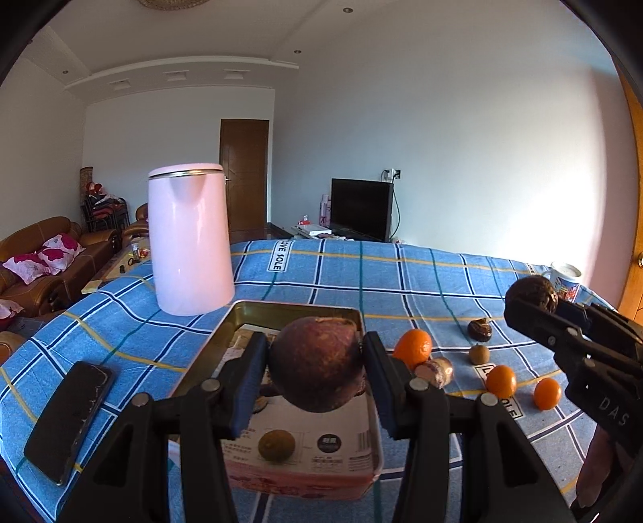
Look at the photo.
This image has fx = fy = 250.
**Question:** Which is closer to the camera if you compare the tin @ (225, 328) and the kettle @ (189, 241)?
**Answer:** tin

**Question:** Let me know the depth of the checked cloth @ (422, 282). [feet] Leave out the unit.
**Answer:** 1.4

**Question:** Tell me how far into the scene the purple fruit @ (318, 364) sits, measured from the camera. [feet] Leave out the unit.
**Answer:** 0.3

**Question:** Of the point at (351, 213) and the point at (263, 169), is the latter farther from the camera? Write 1 for yes and 0 for no.
**Answer:** 1

